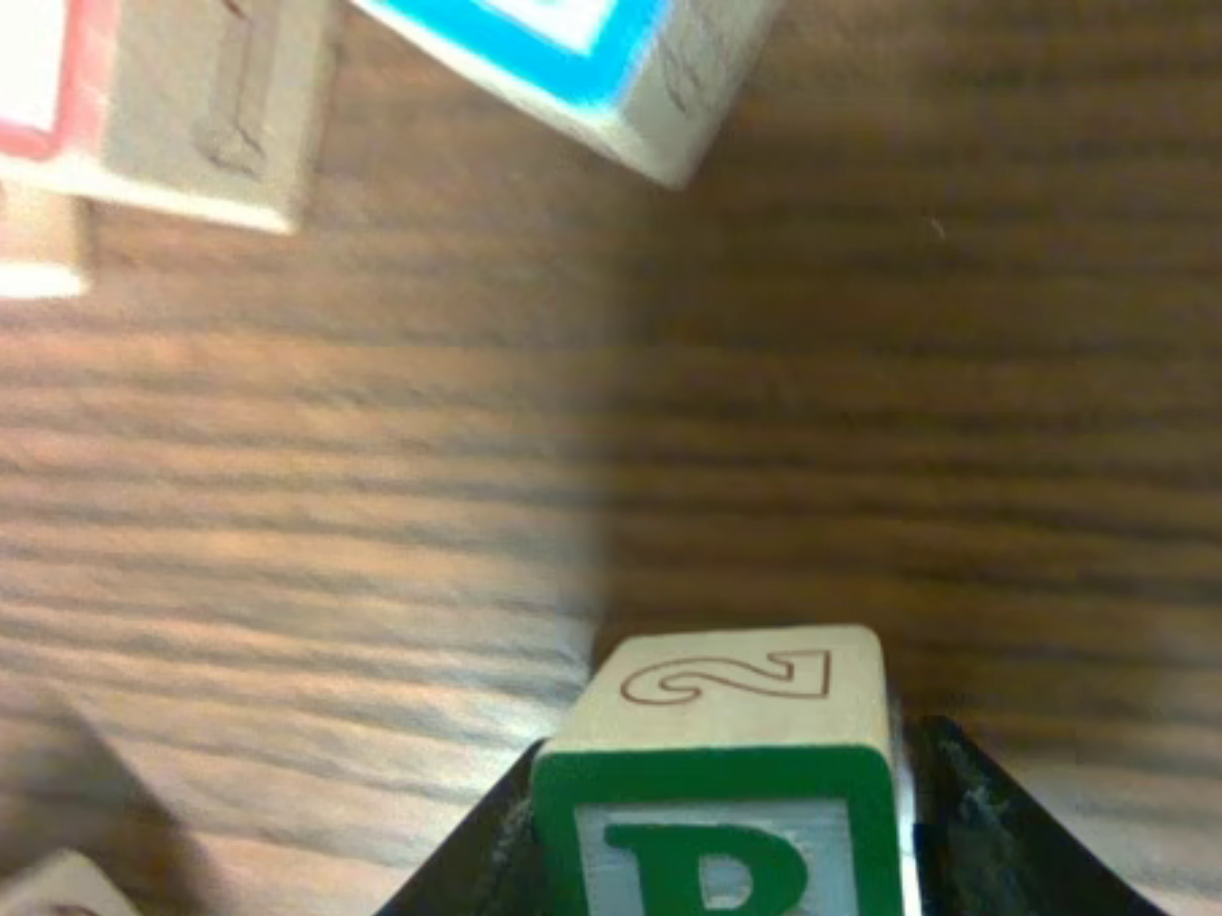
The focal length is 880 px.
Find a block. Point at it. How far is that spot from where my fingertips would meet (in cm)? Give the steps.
Where the fingertips would meet: at (718, 806), depth ≈ 9.5 cm
Block: at (713, 787), depth ≈ 7.2 cm
Ahead = object depth - fingertip depth = 7.2 - 9.5 = -2.3 cm
Right of the fingertips ≈ 0.0 cm
Down from the fingertips ≈ -1.0 cm
Total distance = √(ahead² + right² + down²) = √((-2.3)² + 0.0² + (-1.0)²) = 2.5 cm
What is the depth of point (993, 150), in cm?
8.9
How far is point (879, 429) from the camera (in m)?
0.095
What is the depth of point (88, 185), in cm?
7.9
